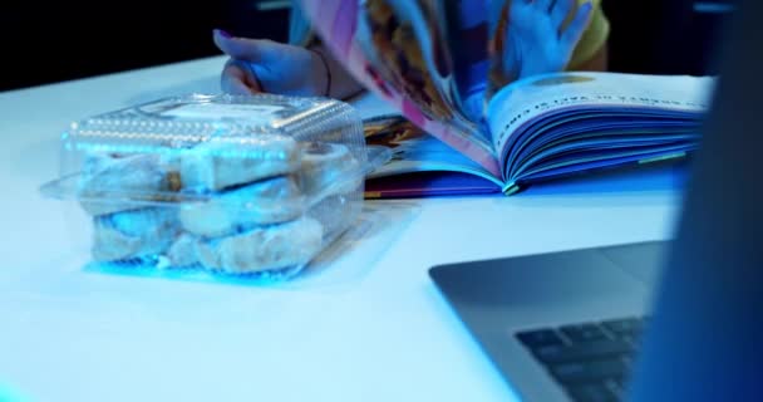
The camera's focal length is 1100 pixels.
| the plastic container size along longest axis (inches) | 8 |
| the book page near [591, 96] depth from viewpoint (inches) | 29 |
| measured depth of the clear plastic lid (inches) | 24 |
